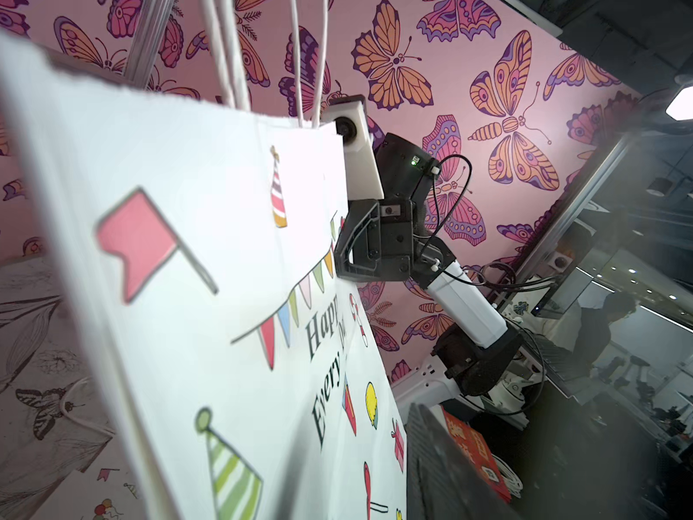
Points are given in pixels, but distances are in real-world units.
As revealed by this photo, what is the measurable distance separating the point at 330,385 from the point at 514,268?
0.71m

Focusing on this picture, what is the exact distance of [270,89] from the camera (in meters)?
0.66

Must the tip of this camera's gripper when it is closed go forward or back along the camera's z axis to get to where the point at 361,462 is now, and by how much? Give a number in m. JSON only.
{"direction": "forward", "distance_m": 0.060}

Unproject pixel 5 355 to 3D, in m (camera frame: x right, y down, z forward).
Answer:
(-0.546, 0.144, 0.450)

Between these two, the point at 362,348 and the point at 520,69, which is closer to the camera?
the point at 362,348

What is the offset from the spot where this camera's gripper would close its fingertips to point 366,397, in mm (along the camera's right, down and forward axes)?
(15, 33, 91)

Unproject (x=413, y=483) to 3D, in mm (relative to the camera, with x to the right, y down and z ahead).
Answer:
(20, 64, 91)

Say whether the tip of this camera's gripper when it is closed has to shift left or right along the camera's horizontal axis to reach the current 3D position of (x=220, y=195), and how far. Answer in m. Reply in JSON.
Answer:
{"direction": "left", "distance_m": 0.020}

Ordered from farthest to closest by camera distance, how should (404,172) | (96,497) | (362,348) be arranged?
(96,497) > (404,172) > (362,348)

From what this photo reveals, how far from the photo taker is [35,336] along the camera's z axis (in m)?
0.49

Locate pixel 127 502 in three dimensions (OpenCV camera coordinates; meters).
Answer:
(-0.298, 0.309, 0.392)

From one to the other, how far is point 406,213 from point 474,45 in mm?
573

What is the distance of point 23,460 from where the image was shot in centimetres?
37.1

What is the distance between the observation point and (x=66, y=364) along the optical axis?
488 mm

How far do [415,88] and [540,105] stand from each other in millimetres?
270

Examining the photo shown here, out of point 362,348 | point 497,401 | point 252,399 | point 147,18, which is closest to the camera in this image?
point 252,399

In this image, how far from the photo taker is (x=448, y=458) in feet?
0.24

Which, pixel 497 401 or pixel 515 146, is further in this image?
pixel 497 401

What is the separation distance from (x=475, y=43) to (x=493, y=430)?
1247 mm

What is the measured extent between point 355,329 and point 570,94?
2.425 ft

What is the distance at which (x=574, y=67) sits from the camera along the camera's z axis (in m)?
0.62

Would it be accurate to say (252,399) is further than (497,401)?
No

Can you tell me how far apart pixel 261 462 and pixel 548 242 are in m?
0.79

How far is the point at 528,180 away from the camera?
680mm

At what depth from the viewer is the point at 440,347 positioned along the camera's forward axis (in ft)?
1.65

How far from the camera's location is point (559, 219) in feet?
2.19

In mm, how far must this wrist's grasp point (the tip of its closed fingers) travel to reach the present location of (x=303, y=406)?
12
